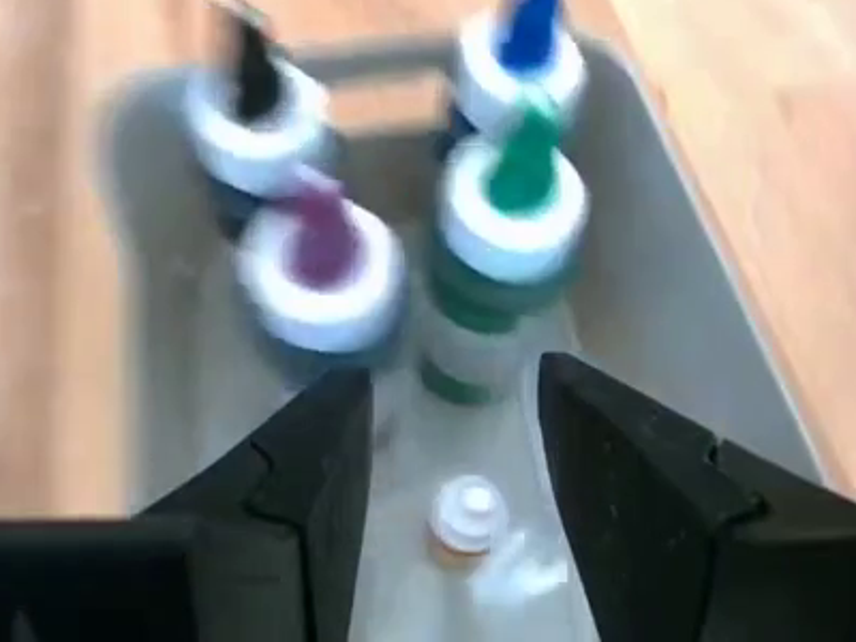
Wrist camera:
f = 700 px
The shallow grey tray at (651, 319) lies roughly 9.5 centimetres from the fingertips.
